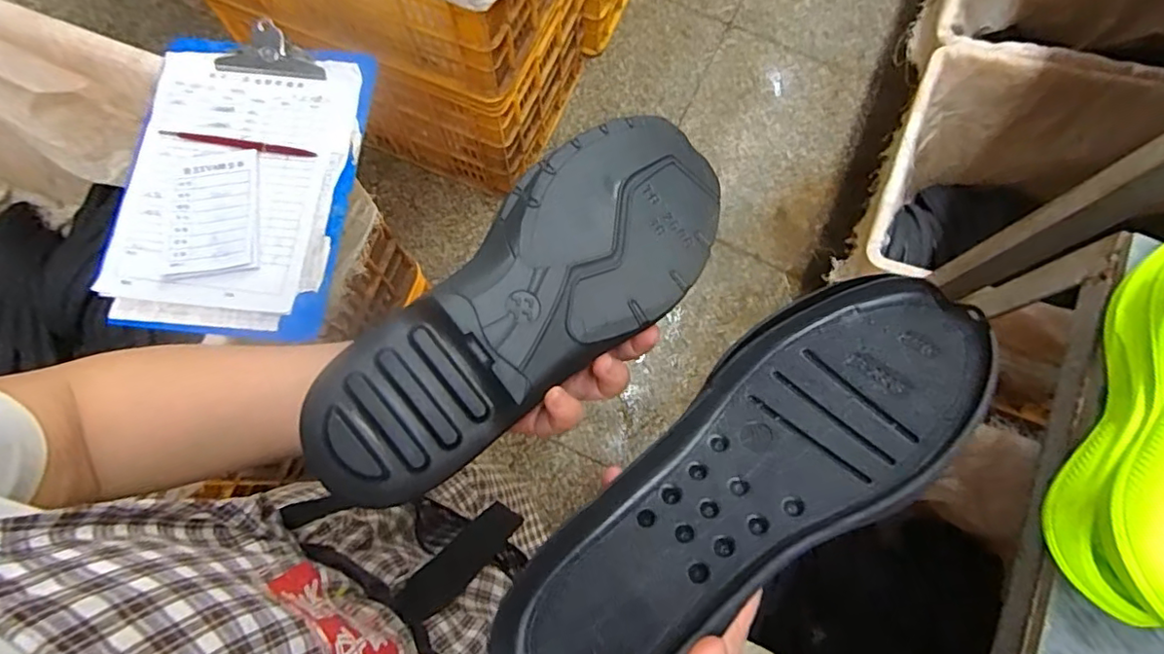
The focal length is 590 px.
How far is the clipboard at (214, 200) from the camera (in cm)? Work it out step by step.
Endpoints: (267, 20), (198, 334)
Actual size ≈ 31.9 cm
Apparent size = √((267 - 198)² + (334 - 20)²) = 321 px
Depth = focal length × actual size / apparent size = 590 × 31.9 / 321 = 58.6 cm
